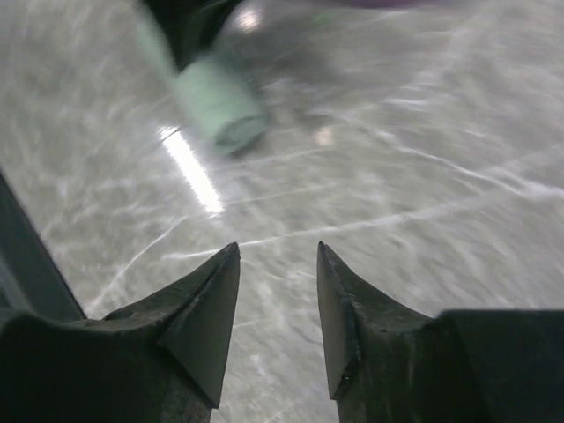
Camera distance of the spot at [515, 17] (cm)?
30.5 centimetres
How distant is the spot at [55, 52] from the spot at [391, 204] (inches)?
14.6 inches
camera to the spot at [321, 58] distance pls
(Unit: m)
0.324 metres
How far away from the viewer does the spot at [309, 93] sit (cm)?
32.5 centimetres
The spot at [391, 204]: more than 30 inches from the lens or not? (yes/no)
no
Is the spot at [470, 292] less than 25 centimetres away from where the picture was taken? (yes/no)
no
